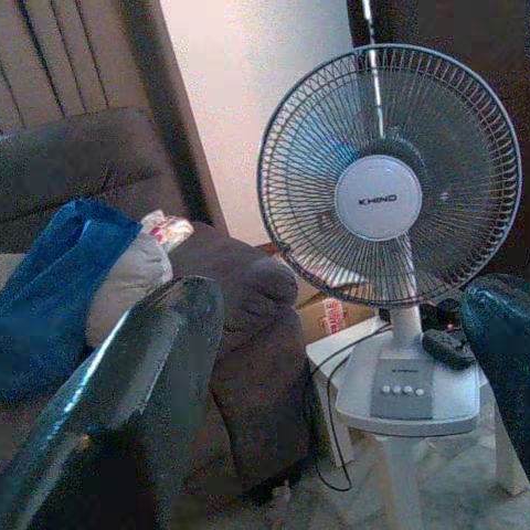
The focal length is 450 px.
To grasp the dark remote seen at column 441, row 345, the gripper must open about 4.8 cm.
Lengthwise, the dark remote seen at column 441, row 345 comes in at around 9.2 cm.
The range from the camera to the fan seen at column 390, row 160 is 51.8 cm.
